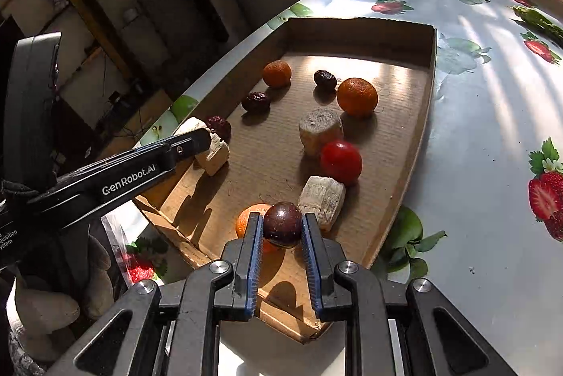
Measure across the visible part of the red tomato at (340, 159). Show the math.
Real span: about 2.9 cm
Edge pixels: (322, 150), (361, 171)
Span in the image = sqrt((361 - 322)^2 + (171 - 150)^2) = 44 px
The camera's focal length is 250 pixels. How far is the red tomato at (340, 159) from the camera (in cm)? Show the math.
Depth = focal length * real span / span in the image = 250 * 2.9 / 44 = 16.5 cm
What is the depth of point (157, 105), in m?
1.496
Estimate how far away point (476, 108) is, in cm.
16.5
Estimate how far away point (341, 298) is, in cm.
6.5
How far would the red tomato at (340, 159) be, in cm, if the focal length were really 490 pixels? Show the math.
Depth = focal length * real span / span in the image = 490 * 2.9 / 44 = 32.3 cm
